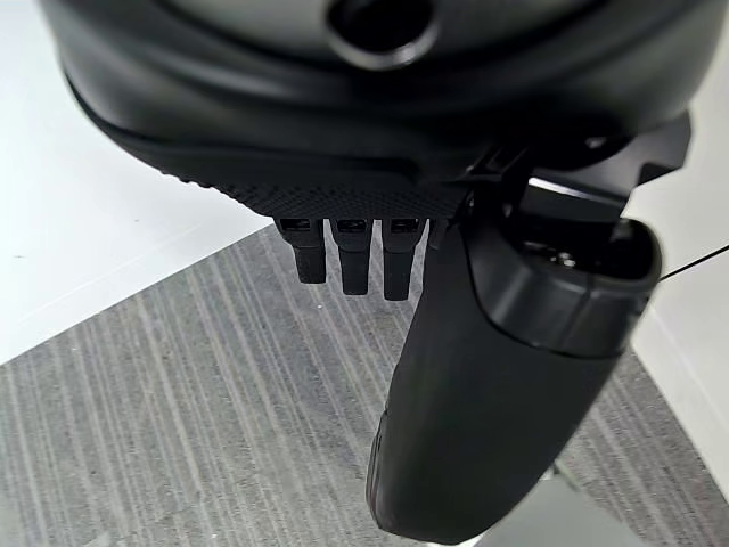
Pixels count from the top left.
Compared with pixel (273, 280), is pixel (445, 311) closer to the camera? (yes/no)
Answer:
Yes
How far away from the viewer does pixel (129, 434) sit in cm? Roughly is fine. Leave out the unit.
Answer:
58
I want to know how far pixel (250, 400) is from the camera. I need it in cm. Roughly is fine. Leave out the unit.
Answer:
57
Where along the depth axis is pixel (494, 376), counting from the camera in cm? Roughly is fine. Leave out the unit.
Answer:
7
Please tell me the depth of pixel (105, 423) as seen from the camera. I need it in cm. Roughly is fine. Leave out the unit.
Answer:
58
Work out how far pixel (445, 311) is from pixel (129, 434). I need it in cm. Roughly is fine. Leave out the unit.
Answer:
71
